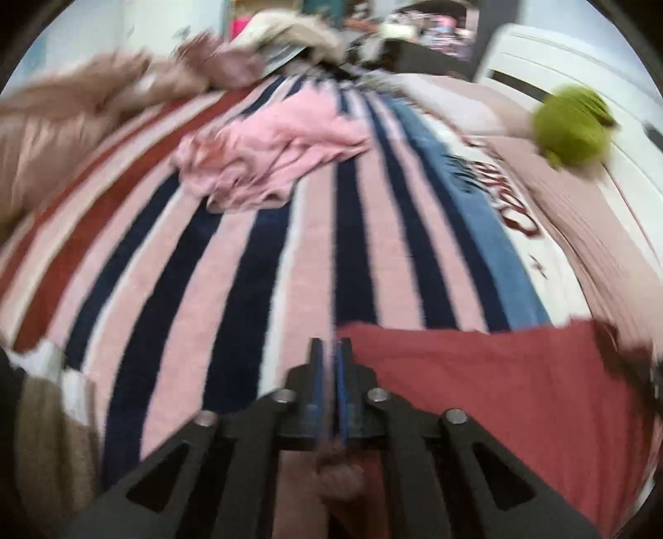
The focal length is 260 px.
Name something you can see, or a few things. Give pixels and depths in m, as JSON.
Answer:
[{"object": "striped blanket", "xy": [206, 290], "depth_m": 0.167}, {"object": "crumpled pink garment", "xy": [269, 157], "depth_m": 0.262}]

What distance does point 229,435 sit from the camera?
0.060 meters

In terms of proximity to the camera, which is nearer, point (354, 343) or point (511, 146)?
point (354, 343)

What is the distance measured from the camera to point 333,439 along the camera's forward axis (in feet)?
0.377

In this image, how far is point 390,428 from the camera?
65mm

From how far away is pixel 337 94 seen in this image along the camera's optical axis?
615mm

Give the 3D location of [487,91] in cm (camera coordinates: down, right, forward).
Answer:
(-70.5, 59.0, 61.4)

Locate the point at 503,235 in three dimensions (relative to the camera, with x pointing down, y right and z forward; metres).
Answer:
(-0.055, 0.218, 0.264)

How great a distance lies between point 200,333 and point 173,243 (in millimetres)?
96

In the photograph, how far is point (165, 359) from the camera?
0.424ft

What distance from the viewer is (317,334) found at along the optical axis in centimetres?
15.9

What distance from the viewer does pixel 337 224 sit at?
0.758ft

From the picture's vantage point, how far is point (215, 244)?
0.644 ft

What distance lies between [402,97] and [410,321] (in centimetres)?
89.0

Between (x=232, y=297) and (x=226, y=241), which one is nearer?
(x=232, y=297)

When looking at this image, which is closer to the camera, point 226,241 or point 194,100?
point 226,241

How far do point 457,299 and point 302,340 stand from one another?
0.428ft

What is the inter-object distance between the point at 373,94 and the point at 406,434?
0.928 metres
